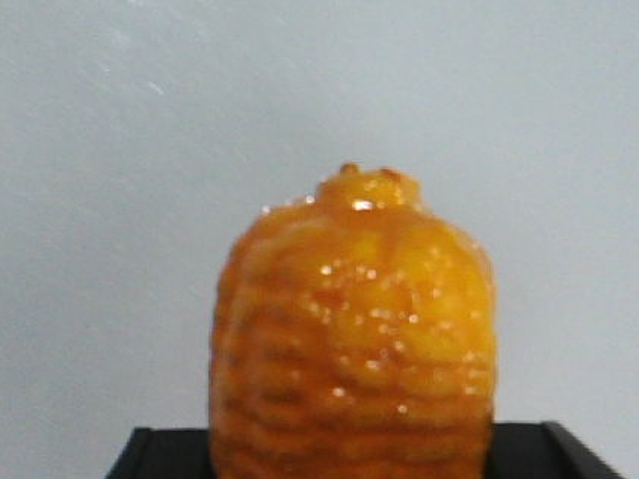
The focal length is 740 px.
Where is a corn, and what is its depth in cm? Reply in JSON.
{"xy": [351, 367], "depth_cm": 9.2}
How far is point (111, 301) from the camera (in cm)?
19.8
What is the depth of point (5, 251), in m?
0.197
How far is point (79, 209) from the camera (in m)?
0.199
